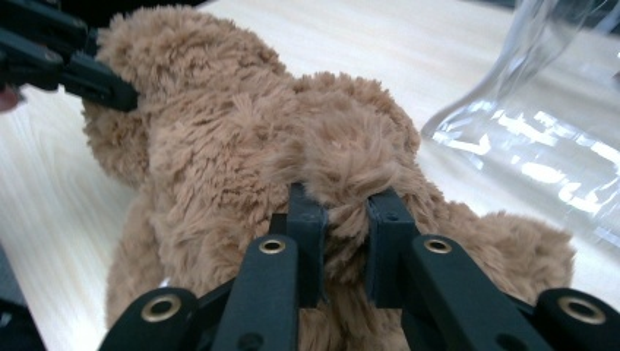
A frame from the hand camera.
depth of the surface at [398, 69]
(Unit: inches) Approximately 13.9 in.
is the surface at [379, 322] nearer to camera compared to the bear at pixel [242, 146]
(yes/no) Yes
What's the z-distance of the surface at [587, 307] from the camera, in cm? Maybe 5.5 cm.
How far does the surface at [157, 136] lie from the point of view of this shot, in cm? Maybe 17.2 cm.
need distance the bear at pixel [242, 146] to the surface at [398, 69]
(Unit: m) approx 0.275 m
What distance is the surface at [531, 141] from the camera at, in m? 0.273 m.
